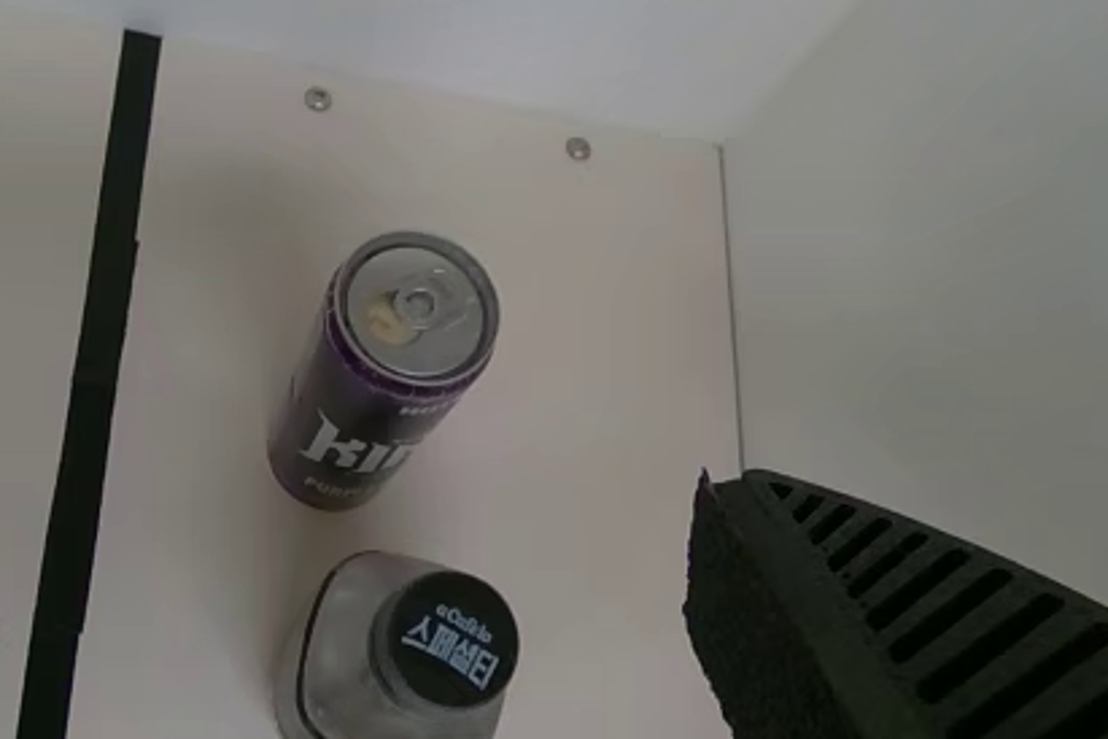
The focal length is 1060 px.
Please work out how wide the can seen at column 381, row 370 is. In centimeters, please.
5.2 centimeters
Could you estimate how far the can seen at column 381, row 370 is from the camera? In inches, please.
13.1 inches
